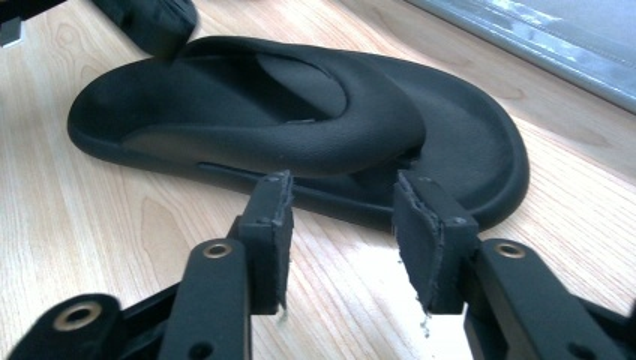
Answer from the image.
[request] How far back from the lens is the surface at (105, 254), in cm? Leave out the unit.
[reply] 19
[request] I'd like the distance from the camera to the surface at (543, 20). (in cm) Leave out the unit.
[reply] 22
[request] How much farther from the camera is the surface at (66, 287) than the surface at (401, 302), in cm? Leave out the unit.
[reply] 3
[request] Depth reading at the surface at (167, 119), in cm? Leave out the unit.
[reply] 21
